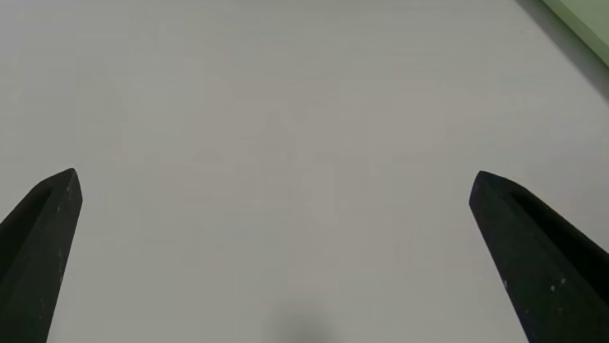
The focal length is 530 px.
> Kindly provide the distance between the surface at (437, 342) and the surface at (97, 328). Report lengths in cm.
13.0 cm
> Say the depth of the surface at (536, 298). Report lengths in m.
0.102 m
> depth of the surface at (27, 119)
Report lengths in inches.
12.1 in
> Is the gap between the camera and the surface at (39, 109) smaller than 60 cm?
yes
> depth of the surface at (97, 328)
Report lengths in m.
0.199 m
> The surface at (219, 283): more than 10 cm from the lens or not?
yes
